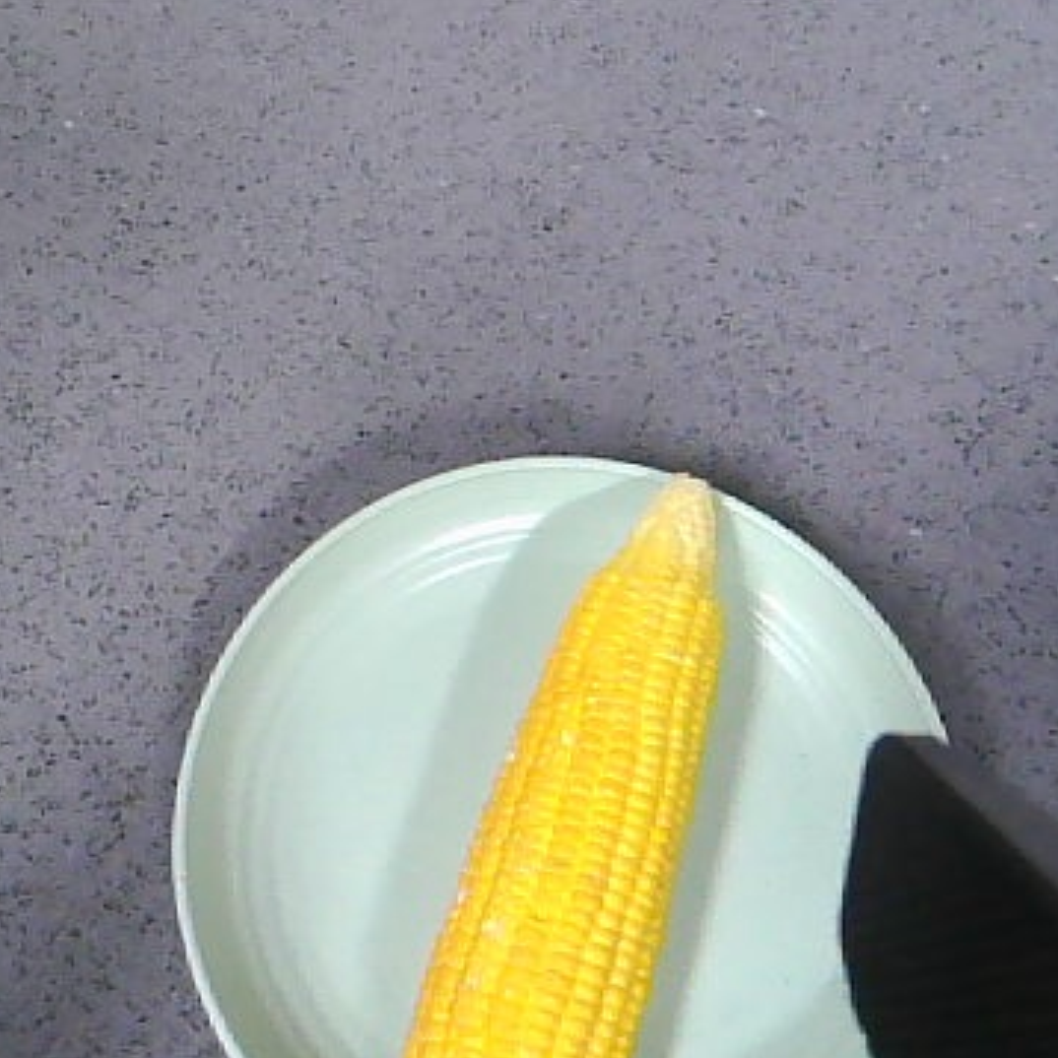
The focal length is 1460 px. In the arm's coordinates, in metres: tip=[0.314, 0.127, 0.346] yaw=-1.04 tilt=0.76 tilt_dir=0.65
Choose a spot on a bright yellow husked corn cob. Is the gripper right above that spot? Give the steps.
Bright yellow husked corn cob: pixel (539, 976)
Where the gripper would land: (503, 979)
Offset right in the picture ≈ 0.008 m
Offset up in the picture ≈ 0.000 m
Picture right, in the arm's axes = (cos(yaw), sin(yaw)) = (cos(-1.04), sin(-1.04)) = (0.506, -0.862)
Picture up, in the arm's axes = (-sin(yaw), cos(yaw)) = (0.862, 0.506)
Move = offset right × picture right + offset up × picture up = 0.008 × (0.506, -0.862) + 0.000 × (0.862, 0.506) = (0.004, -0.007) m
Goal = tip + move = (0.314, 0.127) + (0.004, -0.007) = (0.318, 0.120) m
Length of the move = √(0.004² + (-0.007)²) = 0.008 m
Lined up (within 0.02 m)? 0.008 < 0.02, so yes
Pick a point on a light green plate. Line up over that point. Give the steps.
Light green plate: pixel (367, 693)
Where the gripper would land: (503, 979)
Offset right in the picture ≈ -0.037 m
Offset up in the picture ≈ 0.075 m
Picture right, in the arm's axes = (cos(yaw), sin(yaw)) = (cos(-1.04), sin(-1.04)) = (0.506, -0.862)
Picture up, in the arm's axes = (-sin(yaw), cos(yaw)) = (0.862, 0.506)
Move = offset right × picture right + offset up × picture up = -0.037 × (0.506, -0.862) + 0.075 × (0.862, 0.506) = (0.046, 0.070) m
Goal = tip + move = (0.314, 0.127) + (0.046, 0.070) = (0.360, 0.197) m
Length of the move = √(0.046² + 0.070²) = 0.084 m
Lined up to begin with (within 0.02 m)? 0.084 ≥ 0.02, so no
